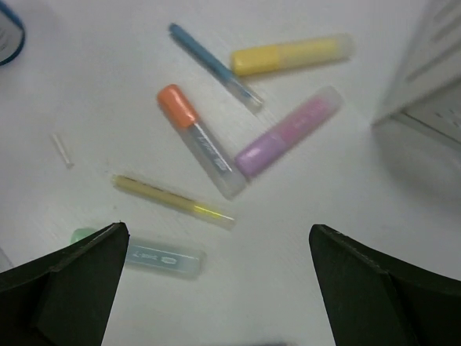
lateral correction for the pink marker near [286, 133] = Right 6.2 cm.
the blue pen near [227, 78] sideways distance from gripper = Right 0.9 cm.
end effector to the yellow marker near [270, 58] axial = 19.6 cm.
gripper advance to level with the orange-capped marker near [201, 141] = 13.4 cm.
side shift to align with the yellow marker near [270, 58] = Right 4.9 cm.
